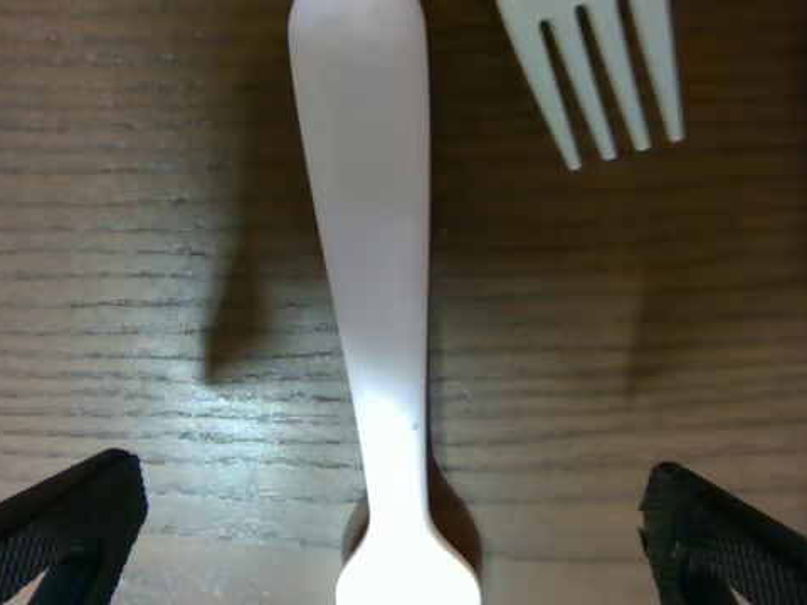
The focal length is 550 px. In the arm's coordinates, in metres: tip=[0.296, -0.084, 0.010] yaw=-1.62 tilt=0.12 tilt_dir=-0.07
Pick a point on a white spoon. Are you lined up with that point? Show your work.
White spoon: pixel (357, 39)
Going straight down, the gripper lands at: (387, 440)
Error right in the image ≈ -0.006 m
Error up in the image ≈ 0.076 m
Image right, in the arm's axes = (cos(yaw), sin(yaw)) = (cos(-1.62), sin(-1.62)) = (-0.049, -0.999)
Image up, in the arm's axes = (-sin(yaw), cos(yaw)) = (0.999, -0.049)
Move = error right × image right + error up × image up = -0.006 × (-0.049, -0.999) + 0.076 × (0.999, -0.049) = (0.076, 0.002) m
Target = tip + move = (0.296, -0.084) + (0.076, 0.002) = (0.372, -0.082) m
Length of the move = √(0.076² + 0.002²) = 0.076 m
Lined up (within 0.02 m)? 0.076 ≥ 0.02, so no
